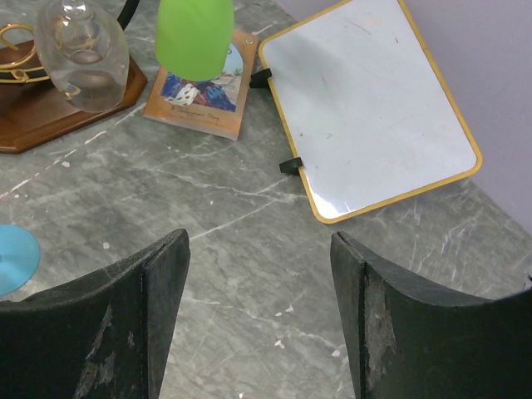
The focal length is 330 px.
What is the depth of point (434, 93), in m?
0.41
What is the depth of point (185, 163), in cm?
42.9
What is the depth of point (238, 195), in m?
0.43
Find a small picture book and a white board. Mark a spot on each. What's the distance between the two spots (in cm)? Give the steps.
Small picture book: pixel (205, 105), depth ≈ 45.7 cm
White board: pixel (377, 130), depth ≈ 42.4 cm
Gap across the image ≈ 23.4 cm
Depth gap = 45.7 - 42.4 = 3.3 cm
Total distance = √(gap across the image² + depth gap²) = √(23.4² + 3.3²) = 23.6 cm
